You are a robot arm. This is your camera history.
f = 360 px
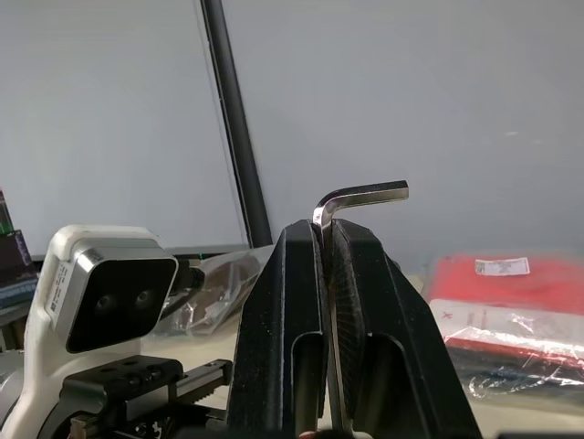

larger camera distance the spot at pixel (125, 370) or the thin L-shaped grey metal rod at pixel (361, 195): The spot at pixel (125, 370)
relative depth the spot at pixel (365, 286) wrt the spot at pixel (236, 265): -586 mm
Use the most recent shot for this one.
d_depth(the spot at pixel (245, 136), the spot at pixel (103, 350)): 790 mm
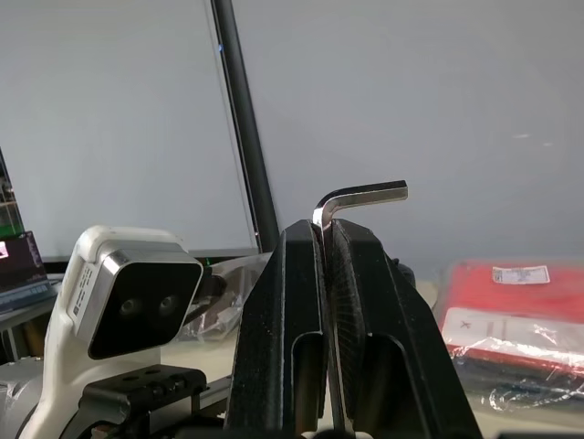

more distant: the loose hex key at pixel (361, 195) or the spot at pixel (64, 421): The spot at pixel (64, 421)
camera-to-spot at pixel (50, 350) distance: 139 mm
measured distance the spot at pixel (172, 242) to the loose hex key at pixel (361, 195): 94 mm
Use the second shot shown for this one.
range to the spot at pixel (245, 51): 867 mm
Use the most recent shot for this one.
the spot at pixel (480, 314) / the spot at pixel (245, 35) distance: 782 mm
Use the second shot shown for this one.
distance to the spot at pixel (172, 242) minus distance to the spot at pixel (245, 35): -696 mm
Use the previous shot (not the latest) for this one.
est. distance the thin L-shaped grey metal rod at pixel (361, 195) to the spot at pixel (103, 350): 130 mm
